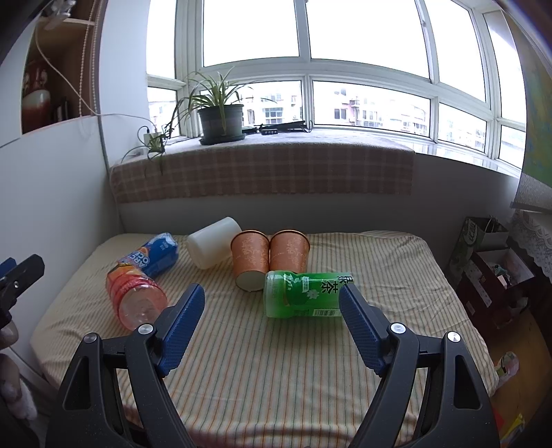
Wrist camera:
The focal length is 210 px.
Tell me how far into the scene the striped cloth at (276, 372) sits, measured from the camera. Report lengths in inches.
roughly 8.2 inches
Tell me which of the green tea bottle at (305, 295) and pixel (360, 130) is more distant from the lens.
pixel (360, 130)
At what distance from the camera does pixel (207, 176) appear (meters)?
roughly 0.532 meters
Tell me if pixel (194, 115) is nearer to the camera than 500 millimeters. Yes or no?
no
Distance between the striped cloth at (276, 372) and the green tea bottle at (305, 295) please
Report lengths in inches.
roughly 4.1 inches
